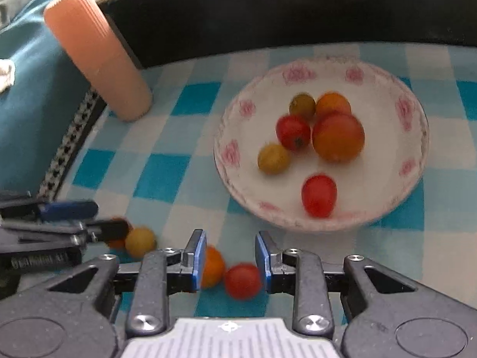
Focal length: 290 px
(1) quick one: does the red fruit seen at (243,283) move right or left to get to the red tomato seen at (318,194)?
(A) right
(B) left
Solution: (A)
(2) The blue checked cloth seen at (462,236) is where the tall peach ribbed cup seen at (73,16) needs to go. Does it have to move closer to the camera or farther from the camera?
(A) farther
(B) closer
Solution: (B)
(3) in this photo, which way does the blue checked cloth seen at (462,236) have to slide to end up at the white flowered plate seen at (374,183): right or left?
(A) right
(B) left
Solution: (B)
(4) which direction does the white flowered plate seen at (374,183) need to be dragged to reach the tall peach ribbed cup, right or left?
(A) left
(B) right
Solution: (A)
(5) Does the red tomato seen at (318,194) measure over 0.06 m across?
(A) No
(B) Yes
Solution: (A)
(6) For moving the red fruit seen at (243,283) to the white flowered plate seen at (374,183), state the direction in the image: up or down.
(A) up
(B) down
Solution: (A)
